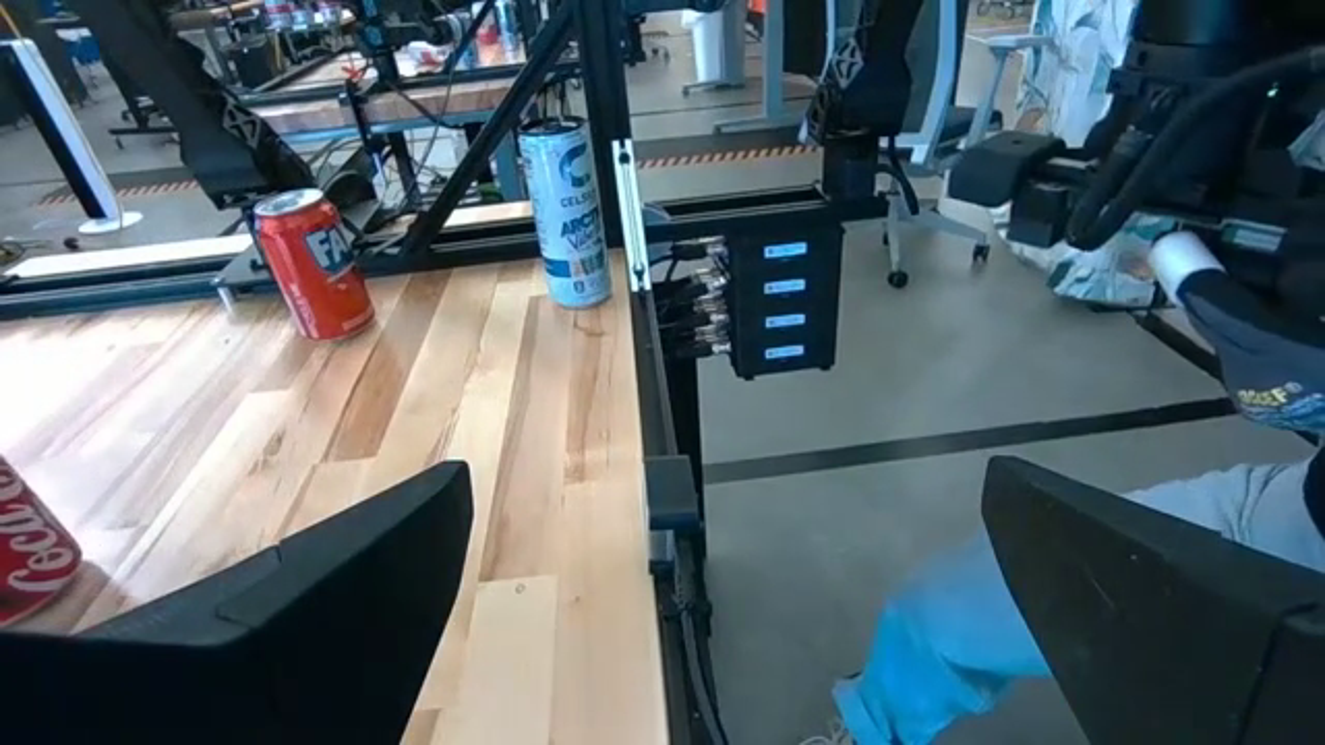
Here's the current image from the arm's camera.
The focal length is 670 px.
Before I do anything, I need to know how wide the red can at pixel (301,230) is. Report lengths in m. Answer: 0.065
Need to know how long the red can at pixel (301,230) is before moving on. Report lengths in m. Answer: 0.129
